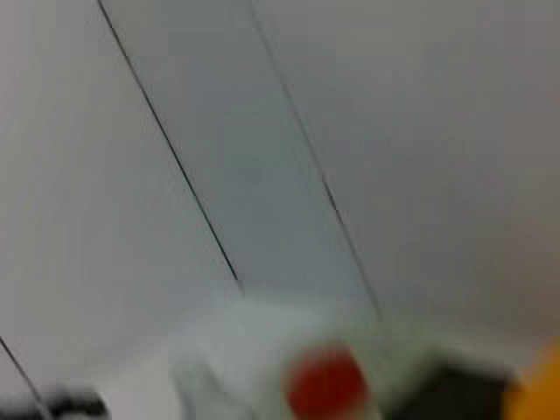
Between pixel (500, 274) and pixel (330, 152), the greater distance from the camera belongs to pixel (330, 152).
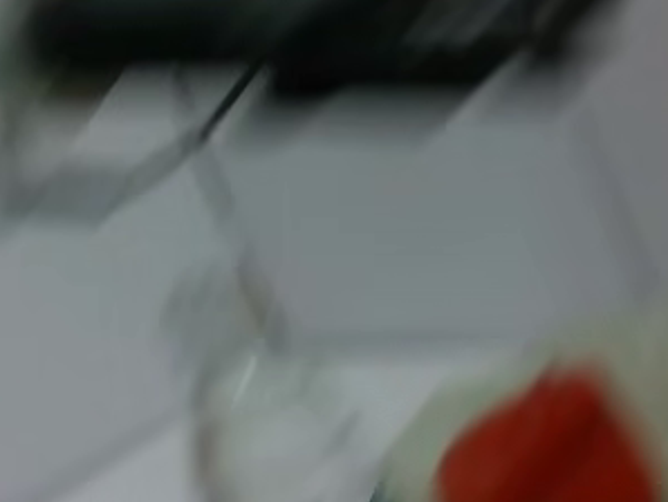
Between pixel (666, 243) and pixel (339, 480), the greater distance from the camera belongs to pixel (666, 243).
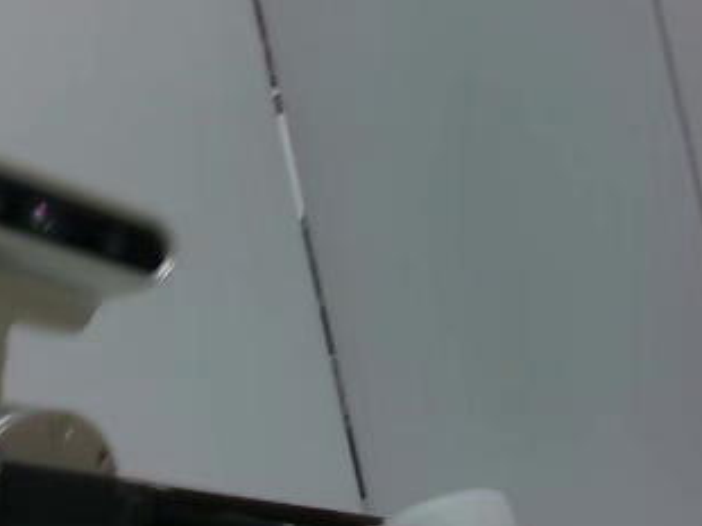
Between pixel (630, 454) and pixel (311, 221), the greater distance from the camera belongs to pixel (311, 221).
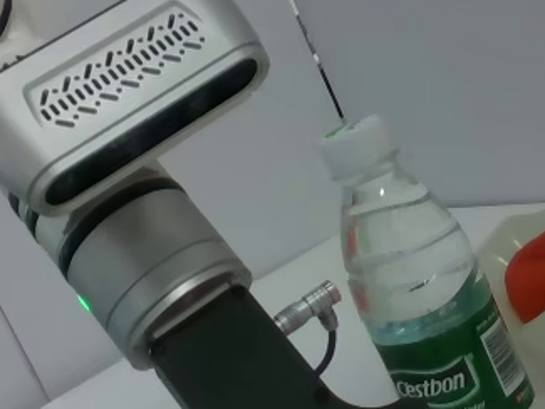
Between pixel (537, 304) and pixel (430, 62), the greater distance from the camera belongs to pixel (430, 62).
